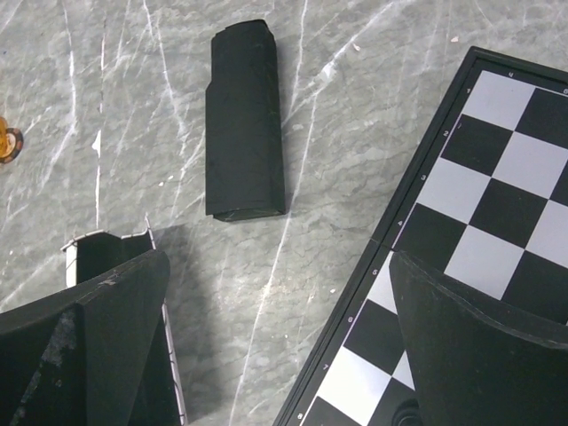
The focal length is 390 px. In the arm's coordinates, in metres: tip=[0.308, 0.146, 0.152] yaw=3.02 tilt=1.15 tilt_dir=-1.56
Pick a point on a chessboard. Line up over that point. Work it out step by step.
Chessboard: pixel (523, 210)
Where the gripper would land: (342, 285)
Gap right in the image: about 0.121 m
Gap up in the image: about 0.043 m
Image right, in the arm's axes = (cos(yaw), sin(yaw)) = (cos(3.02), sin(3.02)) = (-0.993, 0.121)
Image up, in the arm's axes = (-sin(yaw), cos(yaw)) = (-0.121, -0.993)
Move = gap right * image right + gap up * image up = 0.121 * (-0.993, 0.121) + 0.043 * (-0.121, -0.993) = (-0.125, -0.028) m
Target = tip + move = (0.308, 0.146) + (-0.125, -0.028) = (0.183, 0.118) m
Length of the move = sqrt((-0.125)^2 + (-0.028)^2) = 0.128 m
Lined up to begin with (within 0.02 m)? 0.128 >= 0.02, so no
